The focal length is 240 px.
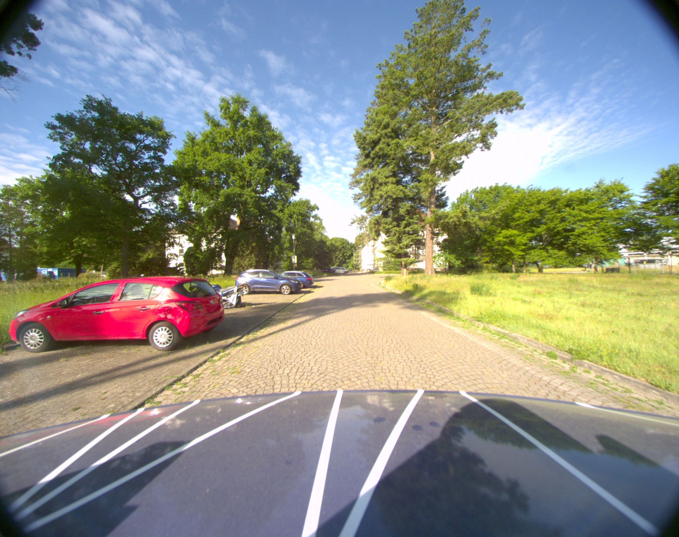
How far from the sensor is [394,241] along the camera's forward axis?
26508 mm

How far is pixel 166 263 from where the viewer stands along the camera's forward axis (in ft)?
108

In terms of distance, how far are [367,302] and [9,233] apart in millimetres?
49978

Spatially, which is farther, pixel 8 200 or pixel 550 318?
pixel 8 200

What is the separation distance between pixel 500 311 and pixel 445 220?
17.3 m

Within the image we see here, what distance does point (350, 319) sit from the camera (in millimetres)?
7673

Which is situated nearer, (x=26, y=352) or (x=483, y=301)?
(x=26, y=352)

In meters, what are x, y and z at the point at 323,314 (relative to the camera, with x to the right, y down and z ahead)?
(-0.64, 1.54, 8.52)

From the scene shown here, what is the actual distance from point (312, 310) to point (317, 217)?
212 ft

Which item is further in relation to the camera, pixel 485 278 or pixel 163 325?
pixel 485 278

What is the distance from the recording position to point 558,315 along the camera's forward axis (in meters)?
7.15

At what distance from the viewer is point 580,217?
24.7 meters

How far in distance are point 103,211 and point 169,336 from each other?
21.6 m

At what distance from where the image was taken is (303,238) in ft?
219

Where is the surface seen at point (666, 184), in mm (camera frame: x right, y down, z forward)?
(25276, -6703, 18536)

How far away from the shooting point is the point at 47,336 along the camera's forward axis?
182 inches

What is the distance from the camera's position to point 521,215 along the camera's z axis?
98.0 ft

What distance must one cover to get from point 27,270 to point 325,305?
46.0m

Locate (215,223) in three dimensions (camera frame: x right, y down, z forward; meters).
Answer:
(-20.10, -7.72, 38.39)

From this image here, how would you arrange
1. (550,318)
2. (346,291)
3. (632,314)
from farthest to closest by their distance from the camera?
(346,291)
(632,314)
(550,318)

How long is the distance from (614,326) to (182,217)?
31.8m

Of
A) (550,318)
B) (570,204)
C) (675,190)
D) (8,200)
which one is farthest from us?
(8,200)

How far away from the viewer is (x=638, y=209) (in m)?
19.7
